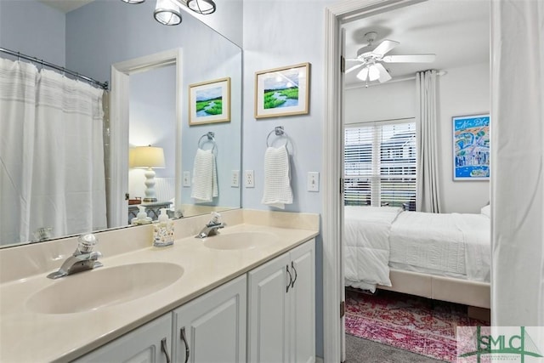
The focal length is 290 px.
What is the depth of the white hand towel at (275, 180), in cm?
178.0
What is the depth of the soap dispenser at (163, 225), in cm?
134.1
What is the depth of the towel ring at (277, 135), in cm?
183.3
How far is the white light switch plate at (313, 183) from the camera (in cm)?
173.4
